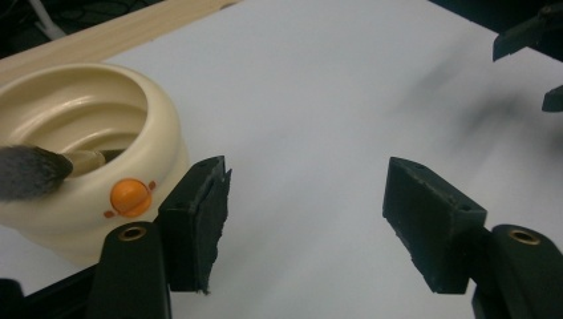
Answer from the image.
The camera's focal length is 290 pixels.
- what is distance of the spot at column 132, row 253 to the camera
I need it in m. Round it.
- About 0.06 meters
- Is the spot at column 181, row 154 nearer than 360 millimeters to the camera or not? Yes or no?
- Yes
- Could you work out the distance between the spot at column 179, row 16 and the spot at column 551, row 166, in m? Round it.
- About 0.48 meters
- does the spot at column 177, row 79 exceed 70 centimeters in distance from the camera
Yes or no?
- No
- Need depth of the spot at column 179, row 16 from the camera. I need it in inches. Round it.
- About 16 inches
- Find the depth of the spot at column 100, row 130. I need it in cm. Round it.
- About 21 centimeters
